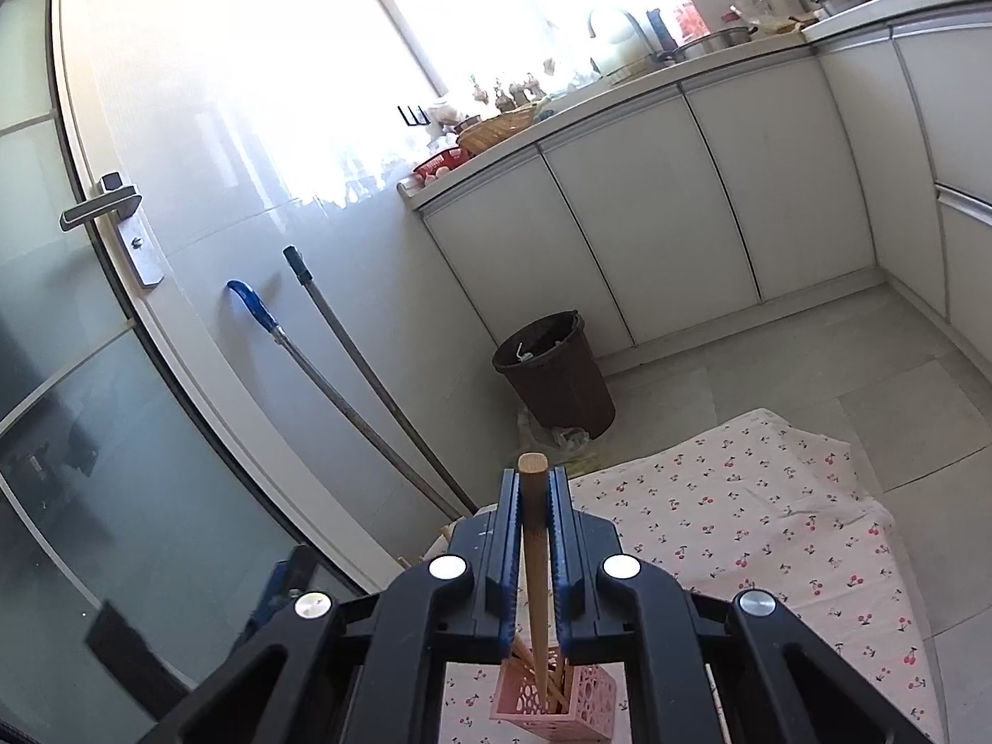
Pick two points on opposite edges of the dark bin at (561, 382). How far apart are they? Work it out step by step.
True size ~ 21.1 cm
Edges: (519, 395), (597, 367)
Size in pixels = sqrt((597 - 519)**2 + (395 - 367)**2) = 83 px
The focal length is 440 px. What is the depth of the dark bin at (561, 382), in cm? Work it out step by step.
Distance = focal length * true size / size in pixels = 440 * 21.1 / 83 = 111.9 cm
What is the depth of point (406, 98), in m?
1.312
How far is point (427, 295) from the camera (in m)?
1.120
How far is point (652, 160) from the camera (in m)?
0.970
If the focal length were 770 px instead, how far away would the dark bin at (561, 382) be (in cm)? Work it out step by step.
Distance = focal length * true size / size in pixels = 770 * 21.1 / 83 = 195.7 cm
